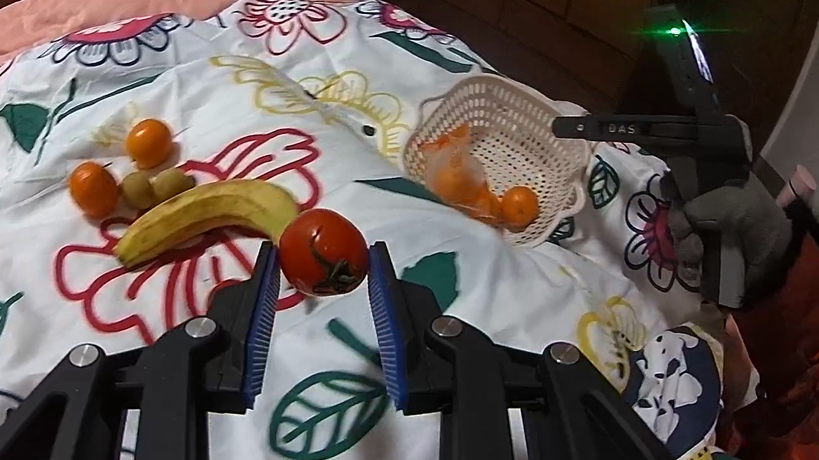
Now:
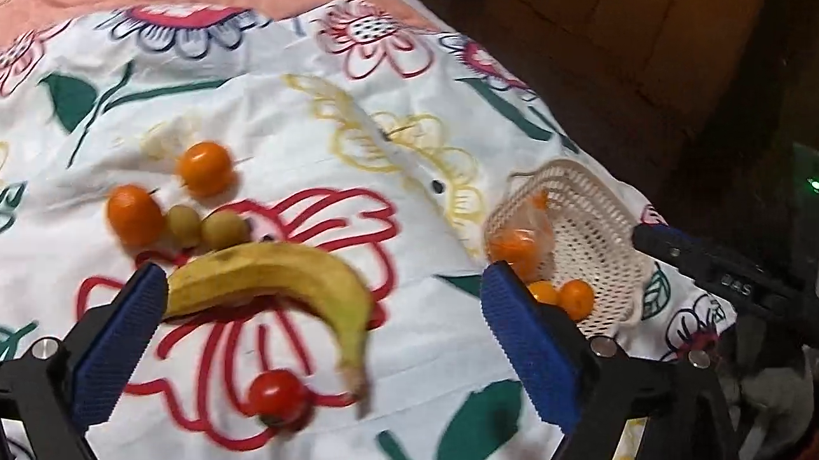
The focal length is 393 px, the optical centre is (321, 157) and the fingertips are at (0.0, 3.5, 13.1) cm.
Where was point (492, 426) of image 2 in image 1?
[433, 293]
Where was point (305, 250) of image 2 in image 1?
[239, 180]
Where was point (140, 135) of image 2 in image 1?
[90, 129]
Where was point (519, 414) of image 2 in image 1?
[457, 280]
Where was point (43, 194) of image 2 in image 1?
[15, 193]
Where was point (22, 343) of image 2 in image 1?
[13, 311]
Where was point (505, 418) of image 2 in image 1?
[444, 285]
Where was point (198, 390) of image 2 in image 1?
[165, 319]
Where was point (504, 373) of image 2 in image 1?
[434, 247]
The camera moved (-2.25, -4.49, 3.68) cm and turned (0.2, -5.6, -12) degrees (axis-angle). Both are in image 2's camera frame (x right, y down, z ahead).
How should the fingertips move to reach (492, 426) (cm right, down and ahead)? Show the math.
Same point in image 1: (433, 293)
Lens distortion: too large to triangulate
Depth by eye ~ 13.7 cm
Right of the camera ~ 7.9 cm
Down from the camera ~ 12.5 cm
Offset = (right, down, depth) - fingertips = (7.9, 12.5, 13.7) - (0.0, 3.5, 13.1) = (7.9, 9.0, 0.6) cm
Between the fingers? no
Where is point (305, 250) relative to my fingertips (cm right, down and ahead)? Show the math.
Same point in image 1: (239, 180)
Lens distortion: small
With the camera's turn undone = (239, 180) rotated by (-0.2, 5.6, 12) degrees = (275, 168)
Parallax in y = 168 - 250 = -82 px
Pixels from centre = 168 - 157 = 11 px
Depth = (focal length * move down - pixels from centre * move ahead) / parallax = (393 * (-4.49) - 11 * 3.68) / (-82) = (-1764.57 - 40.48) / (-82) = -1805.05 / (-82) = 22.0 cm
Right of the camera = (x - centre x) * depth / focal length = (305 - 321) * 22.0 / 393 = -0.9 cm
Down from the camera = (y - centre y) * depth / focal length = (250 - 157) * 22.0 / 393 = 5.2 cm
Offset = (right, down, depth) - fingertips = (-0.9, 5.2, 22.0) - (0.0, 3.5, 13.1) = (-0.9, 1.7, 8.9) cm
Between the fingers? no
